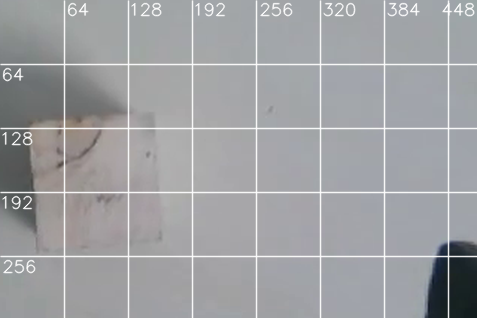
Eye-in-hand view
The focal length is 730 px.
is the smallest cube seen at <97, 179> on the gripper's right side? nope
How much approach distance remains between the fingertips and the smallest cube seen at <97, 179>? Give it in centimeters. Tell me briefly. About 10.1 cm, forward only.
